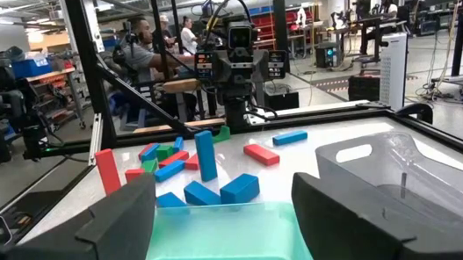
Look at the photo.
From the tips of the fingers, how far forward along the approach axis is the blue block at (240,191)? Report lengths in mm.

277 mm forward.

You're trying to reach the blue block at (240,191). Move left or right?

Right.

